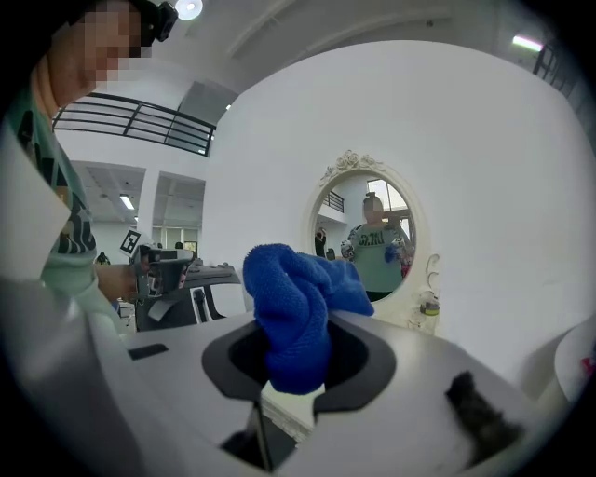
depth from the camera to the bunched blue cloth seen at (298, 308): 7 centimetres
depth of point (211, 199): 175 centimetres
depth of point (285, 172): 84 centimetres
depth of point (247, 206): 111 centimetres
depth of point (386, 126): 48 centimetres
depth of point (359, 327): 7 centimetres
